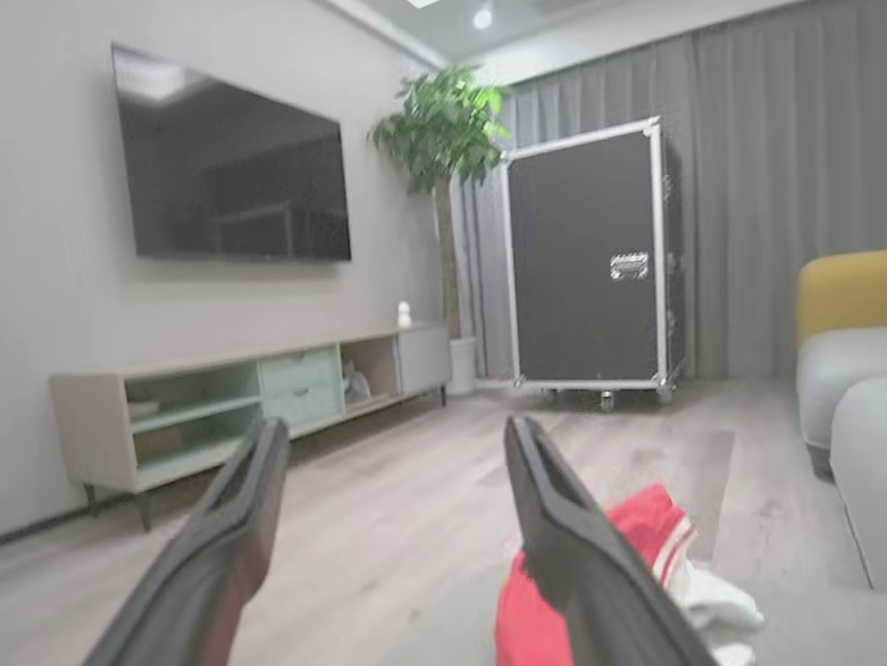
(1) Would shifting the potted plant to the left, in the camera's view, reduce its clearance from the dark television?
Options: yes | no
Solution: yes
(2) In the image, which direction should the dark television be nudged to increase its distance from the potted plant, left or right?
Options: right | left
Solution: left
